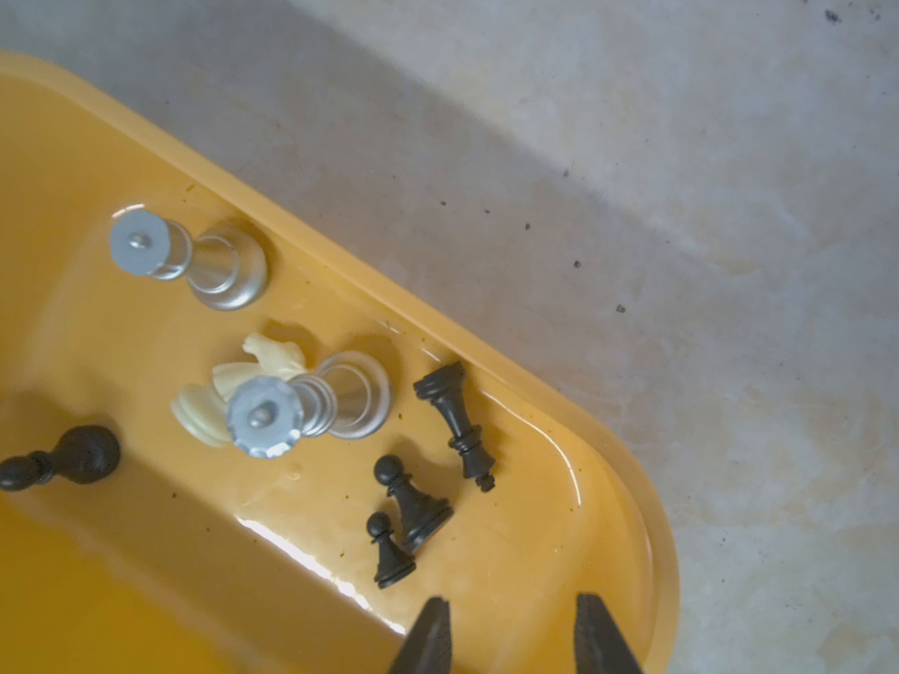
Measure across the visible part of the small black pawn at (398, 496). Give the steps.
Real size ≈ 3.2 cm
Opposite edges: (373, 472), (434, 532)
Size in pixels = √((434 - 373)² + (532 - 472)²) = 86 px
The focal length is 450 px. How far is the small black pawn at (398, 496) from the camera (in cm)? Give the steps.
Depth = focal length × real size / size in pixels = 450 × 3.2 / 86 = 16.7 cm
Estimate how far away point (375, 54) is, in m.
0.18
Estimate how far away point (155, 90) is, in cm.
18.4
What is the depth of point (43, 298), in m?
0.17
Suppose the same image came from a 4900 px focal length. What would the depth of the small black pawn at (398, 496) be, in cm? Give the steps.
Depth = focal length × real size / size in pixels = 4900 × 3.2 / 86 = 182.3 cm
